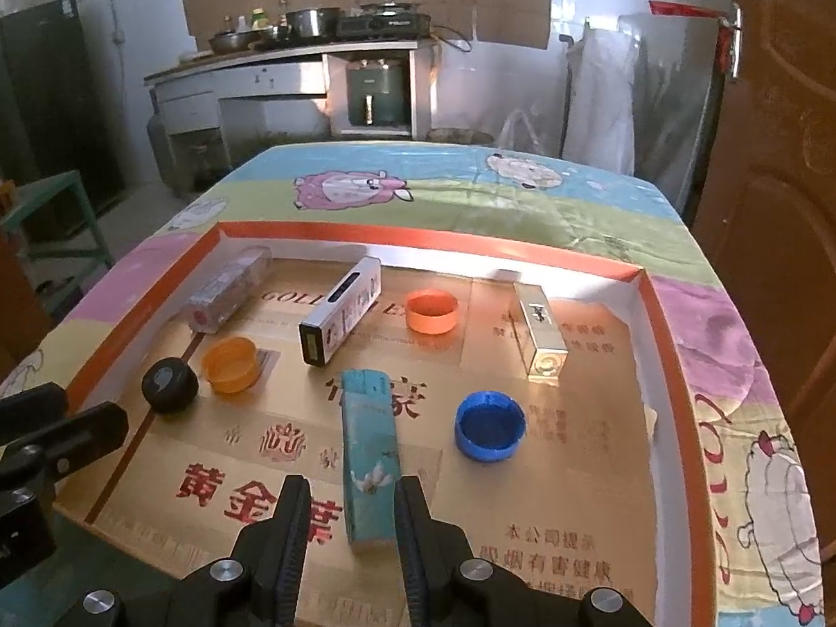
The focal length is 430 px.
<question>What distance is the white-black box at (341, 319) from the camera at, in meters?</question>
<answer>I'd say 0.216 m.</answer>
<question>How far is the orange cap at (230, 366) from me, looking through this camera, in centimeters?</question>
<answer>It's about 21.0 cm away.</answer>
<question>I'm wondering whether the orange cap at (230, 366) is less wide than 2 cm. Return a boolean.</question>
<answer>false</answer>
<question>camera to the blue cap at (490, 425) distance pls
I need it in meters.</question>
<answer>It's roughly 0.177 m from the lens.</answer>
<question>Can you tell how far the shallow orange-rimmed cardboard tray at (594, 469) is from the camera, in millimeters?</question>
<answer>Roughly 166 mm.</answer>
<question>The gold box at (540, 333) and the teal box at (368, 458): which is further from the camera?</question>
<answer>The farther one is the gold box.</answer>
